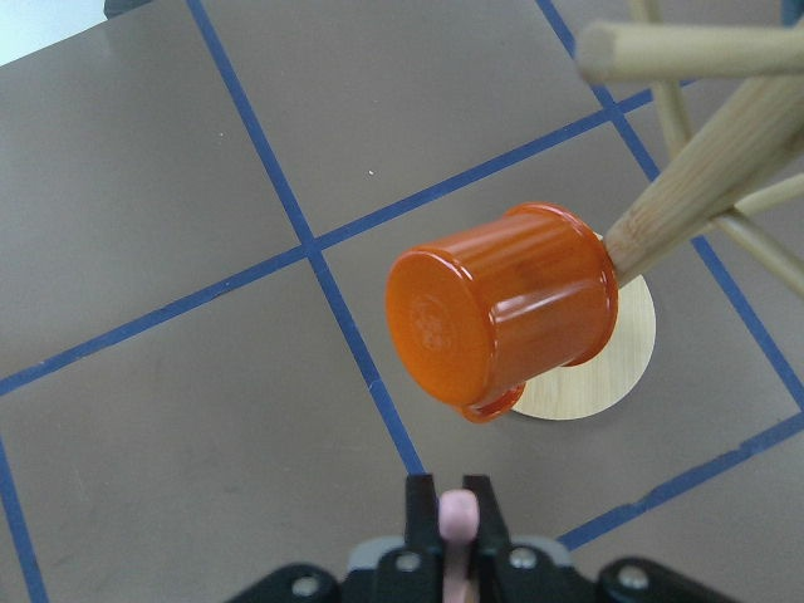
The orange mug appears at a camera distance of 20.8 centimeters.
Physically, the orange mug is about 9.4 centimeters in length.
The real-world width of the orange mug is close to 6.3 centimeters.
